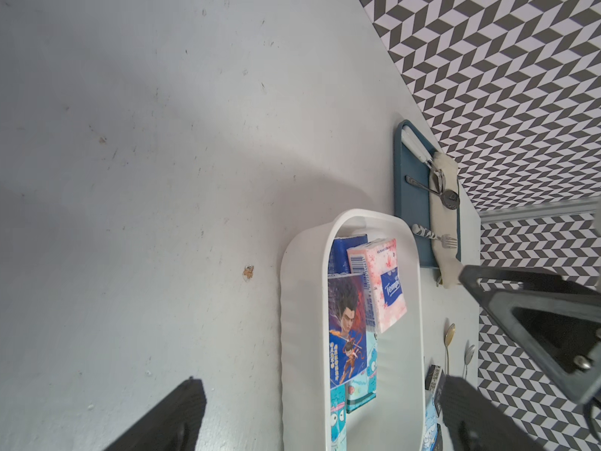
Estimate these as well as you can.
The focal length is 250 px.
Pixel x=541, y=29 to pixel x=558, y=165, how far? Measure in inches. 14.5
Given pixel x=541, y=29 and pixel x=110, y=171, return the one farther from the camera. pixel x=541, y=29
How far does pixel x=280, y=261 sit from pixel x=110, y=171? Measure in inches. 5.3
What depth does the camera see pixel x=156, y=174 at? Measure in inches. 6.3
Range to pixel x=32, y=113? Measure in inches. 4.9
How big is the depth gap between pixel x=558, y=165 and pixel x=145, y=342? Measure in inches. 17.3
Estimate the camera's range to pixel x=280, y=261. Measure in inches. 8.8
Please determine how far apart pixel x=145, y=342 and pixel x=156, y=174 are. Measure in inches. 3.7
